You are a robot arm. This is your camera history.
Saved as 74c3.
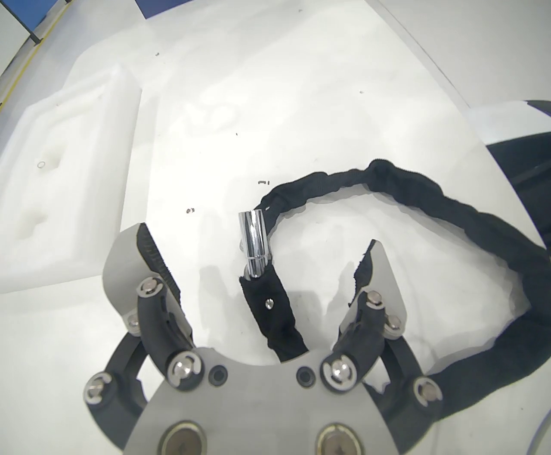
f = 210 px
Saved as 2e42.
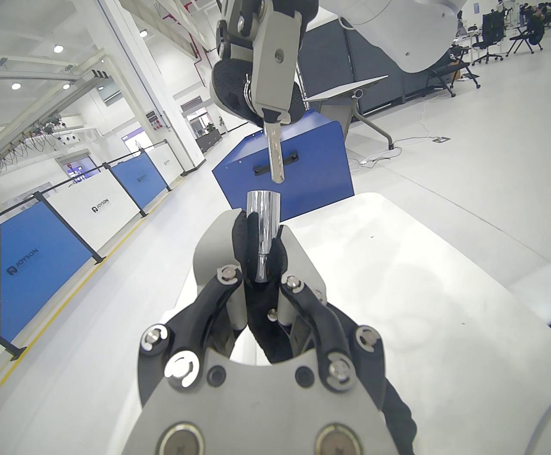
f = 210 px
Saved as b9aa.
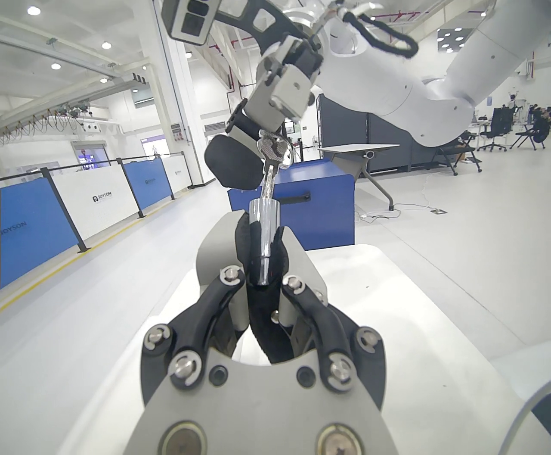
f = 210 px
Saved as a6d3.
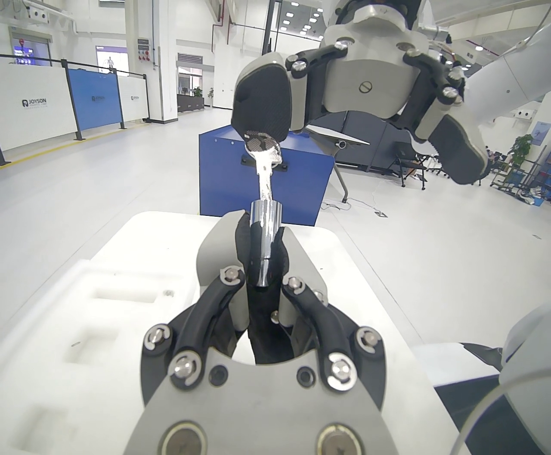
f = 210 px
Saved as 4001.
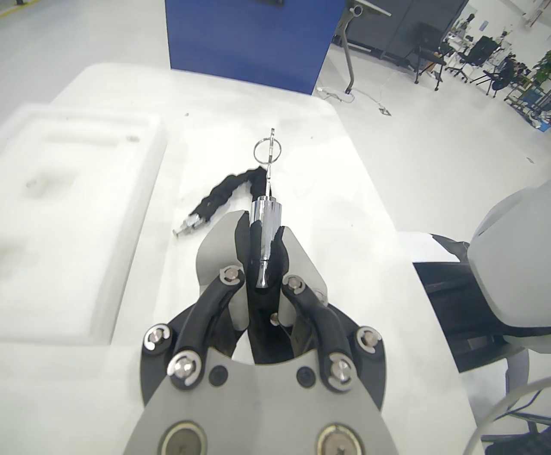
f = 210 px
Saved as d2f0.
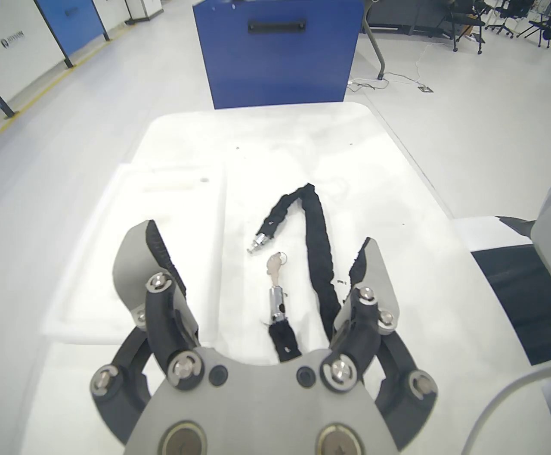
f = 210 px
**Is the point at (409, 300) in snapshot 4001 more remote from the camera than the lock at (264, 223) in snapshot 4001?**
Yes.

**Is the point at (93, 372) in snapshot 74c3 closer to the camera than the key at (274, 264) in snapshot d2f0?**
Yes.

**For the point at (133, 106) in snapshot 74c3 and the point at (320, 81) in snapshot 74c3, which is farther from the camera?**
point at (133, 106) in snapshot 74c3

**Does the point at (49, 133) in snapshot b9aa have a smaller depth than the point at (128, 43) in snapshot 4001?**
No.

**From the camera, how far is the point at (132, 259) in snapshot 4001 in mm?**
219

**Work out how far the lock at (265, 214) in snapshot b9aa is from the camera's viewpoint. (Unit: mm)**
118

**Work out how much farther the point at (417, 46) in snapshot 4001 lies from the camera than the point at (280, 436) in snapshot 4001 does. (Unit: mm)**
3076

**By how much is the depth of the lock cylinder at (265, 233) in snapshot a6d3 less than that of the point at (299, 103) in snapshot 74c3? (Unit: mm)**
121

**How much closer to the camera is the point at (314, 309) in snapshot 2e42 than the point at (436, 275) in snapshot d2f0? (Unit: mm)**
196

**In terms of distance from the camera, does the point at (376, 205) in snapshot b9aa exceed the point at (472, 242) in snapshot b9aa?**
Yes.

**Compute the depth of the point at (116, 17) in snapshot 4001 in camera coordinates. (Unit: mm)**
2142

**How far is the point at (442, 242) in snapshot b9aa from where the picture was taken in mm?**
1632

